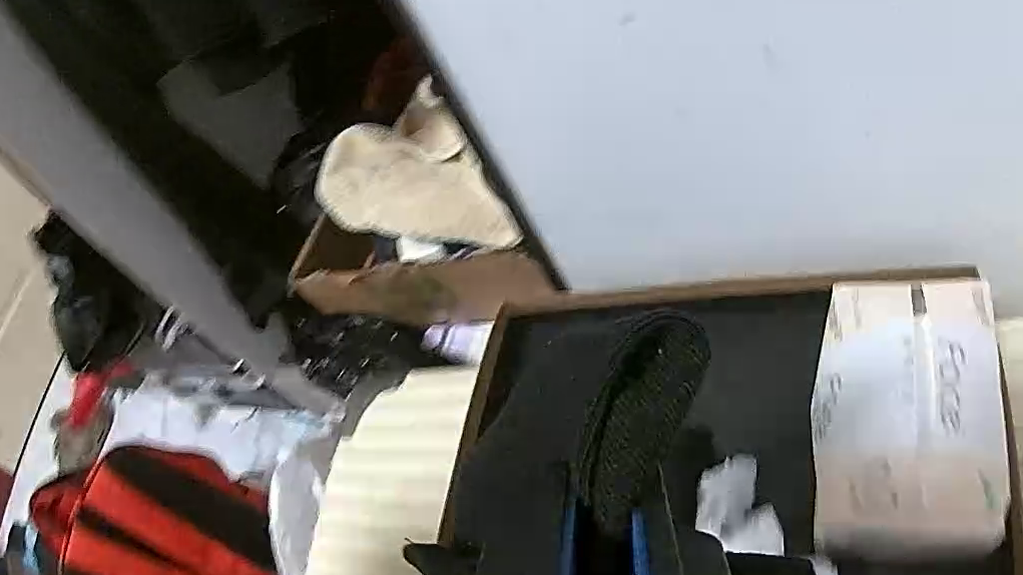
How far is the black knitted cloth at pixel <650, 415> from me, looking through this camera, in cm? Around 10.8 centimeters.
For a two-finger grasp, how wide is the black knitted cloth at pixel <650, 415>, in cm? Around 1.7 centimeters.
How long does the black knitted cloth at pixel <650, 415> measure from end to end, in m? Around 0.041 meters.
